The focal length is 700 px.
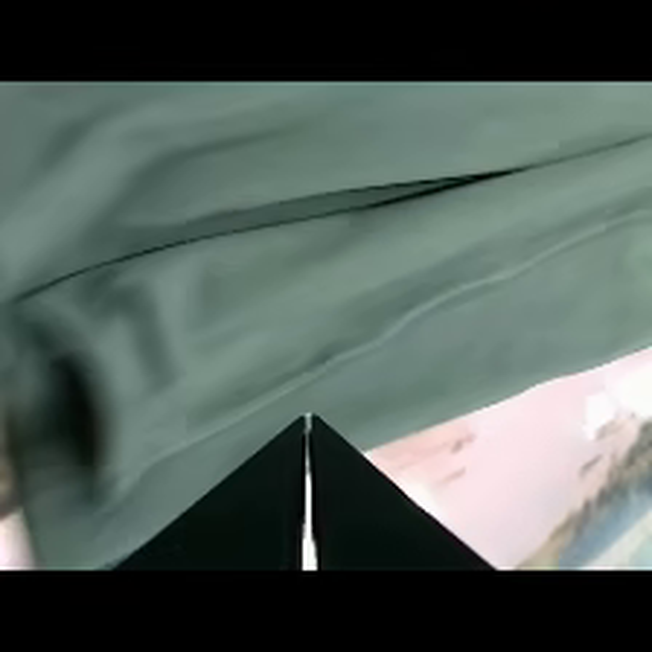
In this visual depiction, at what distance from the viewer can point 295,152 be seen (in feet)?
0.814

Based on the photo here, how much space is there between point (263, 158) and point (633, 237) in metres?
0.205

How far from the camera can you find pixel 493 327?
321mm

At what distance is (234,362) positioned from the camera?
10.14 inches

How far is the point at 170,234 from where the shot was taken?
238 millimetres

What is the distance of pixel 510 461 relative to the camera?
0.362 meters

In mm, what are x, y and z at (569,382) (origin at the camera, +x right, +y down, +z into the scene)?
(138, 24, 364)

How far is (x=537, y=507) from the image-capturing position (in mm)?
384

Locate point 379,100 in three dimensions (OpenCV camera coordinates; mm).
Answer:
(28, -88, 258)

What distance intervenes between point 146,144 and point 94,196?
2.4cm

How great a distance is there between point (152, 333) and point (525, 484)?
23.1 centimetres

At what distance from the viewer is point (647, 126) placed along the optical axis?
12.76 inches

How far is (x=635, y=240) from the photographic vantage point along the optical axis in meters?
0.348

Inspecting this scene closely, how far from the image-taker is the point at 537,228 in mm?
312

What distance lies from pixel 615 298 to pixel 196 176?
23.0cm

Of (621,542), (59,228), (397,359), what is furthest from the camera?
(621,542)

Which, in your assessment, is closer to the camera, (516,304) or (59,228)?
(59,228)

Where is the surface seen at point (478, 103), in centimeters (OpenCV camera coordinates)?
(7.0, -9.3, 27.8)

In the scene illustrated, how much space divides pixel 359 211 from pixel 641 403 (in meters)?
0.233

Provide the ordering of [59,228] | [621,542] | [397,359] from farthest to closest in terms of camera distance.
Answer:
1. [621,542]
2. [397,359]
3. [59,228]

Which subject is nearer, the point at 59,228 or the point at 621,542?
the point at 59,228

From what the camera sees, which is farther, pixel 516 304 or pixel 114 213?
pixel 516 304
